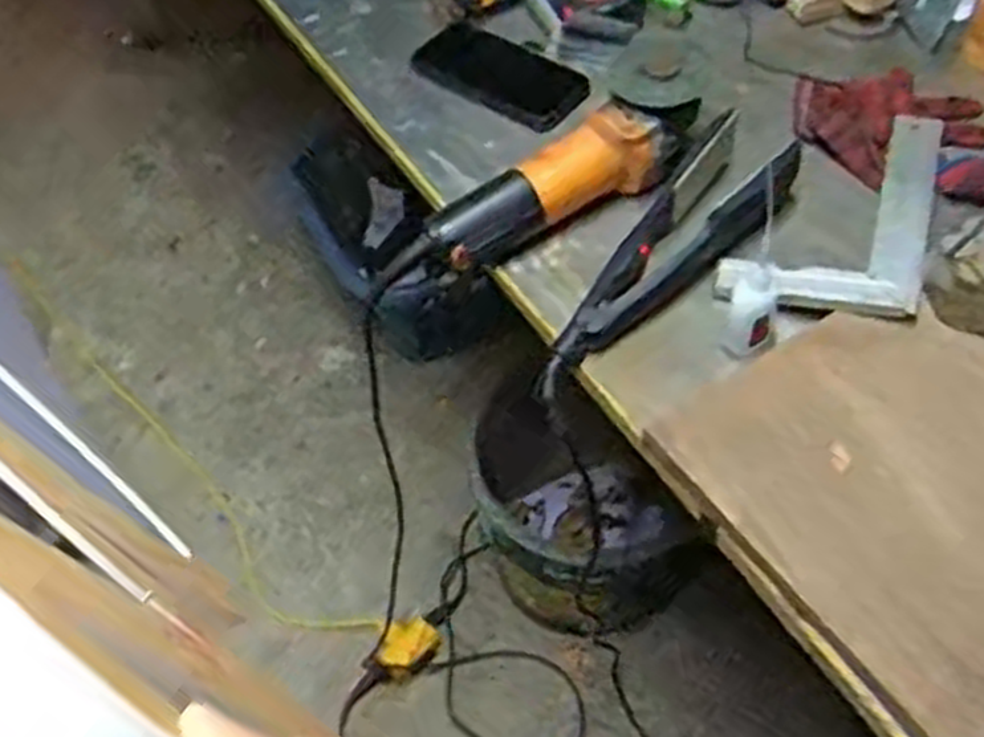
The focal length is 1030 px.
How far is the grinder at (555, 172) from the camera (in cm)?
84.0
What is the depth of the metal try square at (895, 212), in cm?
83.8
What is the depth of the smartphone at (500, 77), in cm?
101.0
